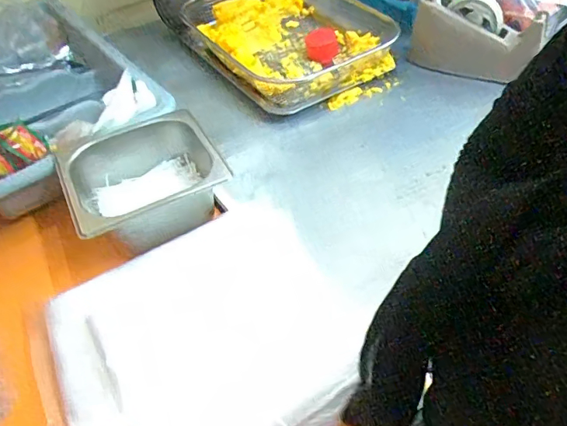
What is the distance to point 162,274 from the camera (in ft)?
1.67

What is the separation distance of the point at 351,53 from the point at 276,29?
14.9 centimetres

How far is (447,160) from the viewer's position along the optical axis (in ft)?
2.09

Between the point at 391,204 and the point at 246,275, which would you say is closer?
the point at 246,275

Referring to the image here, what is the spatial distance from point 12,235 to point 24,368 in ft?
0.55

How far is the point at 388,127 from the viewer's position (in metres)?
0.70

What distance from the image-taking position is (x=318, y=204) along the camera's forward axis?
1.990ft

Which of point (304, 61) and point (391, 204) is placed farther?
point (304, 61)

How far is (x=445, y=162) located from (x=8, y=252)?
565mm

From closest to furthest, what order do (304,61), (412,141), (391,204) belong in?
(391,204), (412,141), (304,61)

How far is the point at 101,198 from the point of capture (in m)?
0.59

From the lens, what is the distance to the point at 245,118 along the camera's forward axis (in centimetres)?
69.9

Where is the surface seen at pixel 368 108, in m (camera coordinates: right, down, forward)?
(0.131, -0.160, 0.725)

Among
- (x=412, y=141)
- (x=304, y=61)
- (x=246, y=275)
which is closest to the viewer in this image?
(x=246, y=275)

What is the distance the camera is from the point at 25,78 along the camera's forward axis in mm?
732

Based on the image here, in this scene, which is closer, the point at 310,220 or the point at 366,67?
the point at 310,220

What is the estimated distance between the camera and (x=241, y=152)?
25.64 inches

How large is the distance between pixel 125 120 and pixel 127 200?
10.1 cm

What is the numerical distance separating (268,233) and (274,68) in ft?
1.17

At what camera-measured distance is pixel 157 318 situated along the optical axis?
1.619 feet

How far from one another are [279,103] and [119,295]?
0.38 metres

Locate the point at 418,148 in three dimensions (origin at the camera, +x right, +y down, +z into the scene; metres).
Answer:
(0.190, -0.091, 0.666)

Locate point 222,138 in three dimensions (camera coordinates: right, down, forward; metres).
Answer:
(-0.086, -0.104, 0.664)
